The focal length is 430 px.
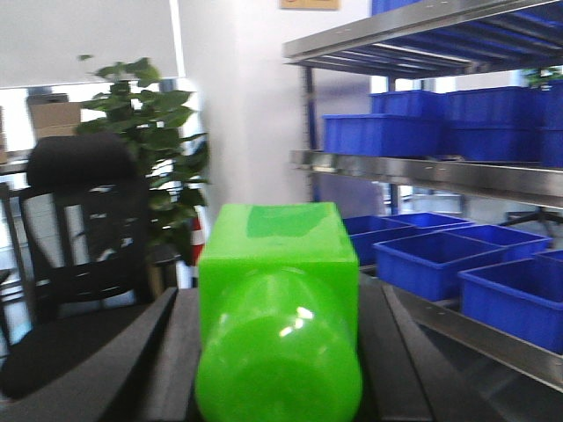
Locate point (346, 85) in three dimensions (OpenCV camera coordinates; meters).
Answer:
(0.405, -0.573, 2.349)

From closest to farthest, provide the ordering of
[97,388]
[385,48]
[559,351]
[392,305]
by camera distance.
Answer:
[97,388] → [392,305] → [559,351] → [385,48]

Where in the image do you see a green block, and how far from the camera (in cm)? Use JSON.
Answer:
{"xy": [282, 255], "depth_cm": 8.4}

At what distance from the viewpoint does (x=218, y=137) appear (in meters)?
2.431

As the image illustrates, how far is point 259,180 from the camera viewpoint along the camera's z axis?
2231 millimetres

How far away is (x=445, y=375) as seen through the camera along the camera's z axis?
7.6cm

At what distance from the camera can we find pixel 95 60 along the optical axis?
251.0cm

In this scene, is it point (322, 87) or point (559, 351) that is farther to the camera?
point (322, 87)

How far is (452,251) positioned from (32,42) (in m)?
2.415

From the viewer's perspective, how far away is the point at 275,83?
85.70 inches

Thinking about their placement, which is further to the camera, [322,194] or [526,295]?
[322,194]

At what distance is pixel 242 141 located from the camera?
220.1 centimetres

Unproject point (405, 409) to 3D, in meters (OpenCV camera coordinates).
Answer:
(0.021, 0.035, 0.069)

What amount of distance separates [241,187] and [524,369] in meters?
1.455

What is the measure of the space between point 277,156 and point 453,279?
1.026m

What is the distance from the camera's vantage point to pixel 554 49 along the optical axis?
1.661m

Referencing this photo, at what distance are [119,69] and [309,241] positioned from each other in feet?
8.177

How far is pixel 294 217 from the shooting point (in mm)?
105
